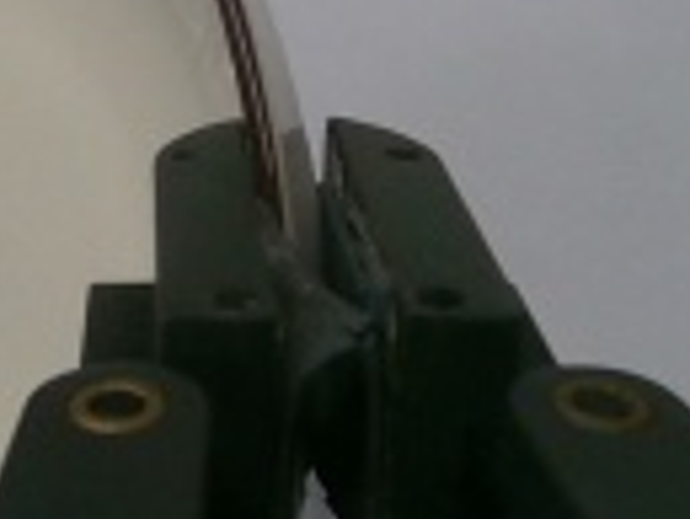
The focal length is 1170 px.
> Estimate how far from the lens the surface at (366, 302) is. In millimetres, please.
about 86 millimetres
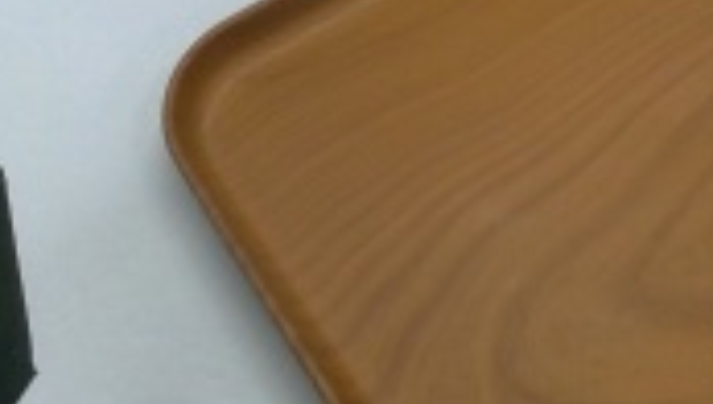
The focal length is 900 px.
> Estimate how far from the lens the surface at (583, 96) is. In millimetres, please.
about 243 millimetres
